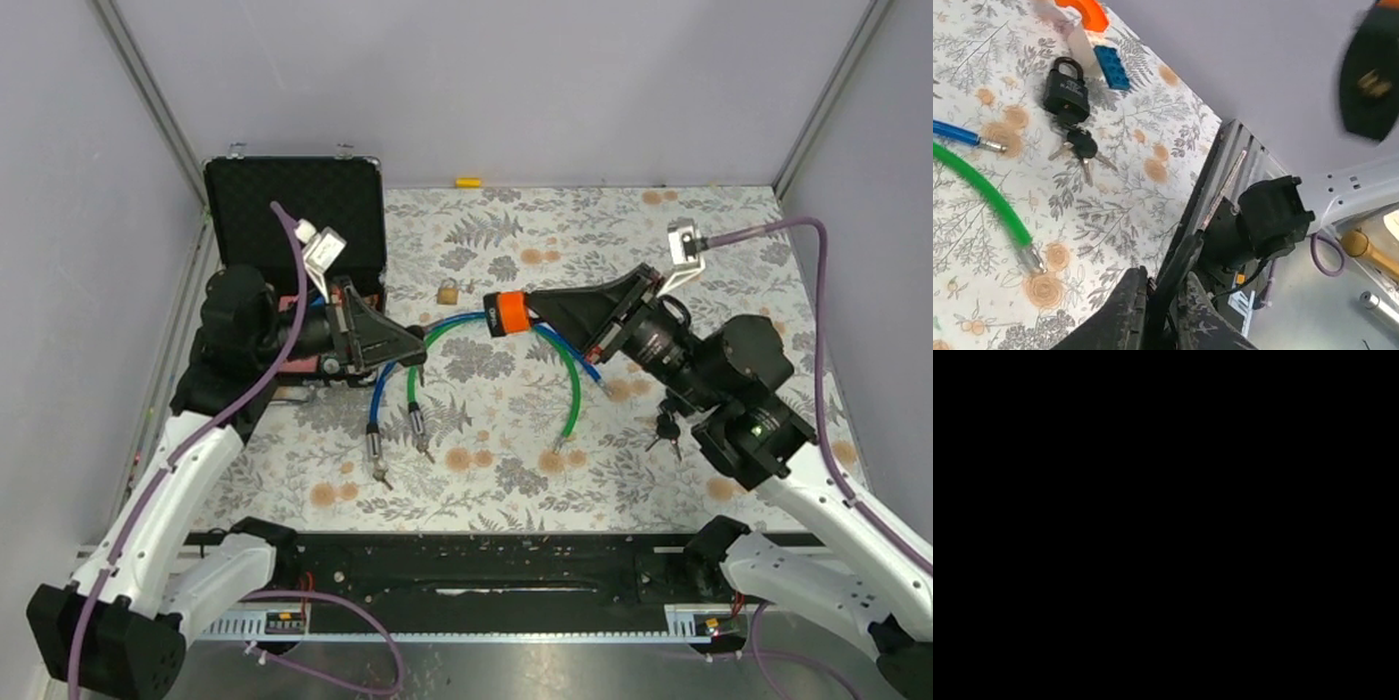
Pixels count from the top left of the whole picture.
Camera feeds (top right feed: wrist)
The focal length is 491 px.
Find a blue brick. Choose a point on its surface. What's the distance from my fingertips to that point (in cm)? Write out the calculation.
Where the fingertips would meet: pixel (1160, 280), depth ≈ 14.9 cm
Blue brick: pixel (1111, 66), depth ≈ 64.0 cm
Forward = object depth - fingertip depth = 64.0 - 14.9 = 49.1 cm
Right of the fingertips ≈ -7.2 cm
Down from the fingertips ≈ -21.7 cm
Total distance = sqrt(forward^2 + right^2 + down^2) = sqrt(49.1^2 + (-7.2)^2 + (-21.7)^2) = 54.2 cm
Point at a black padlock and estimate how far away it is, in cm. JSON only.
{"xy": [1066, 89], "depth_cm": 59.3}
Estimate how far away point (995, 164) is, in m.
0.51
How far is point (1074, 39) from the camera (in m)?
0.67
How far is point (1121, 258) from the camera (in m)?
0.57
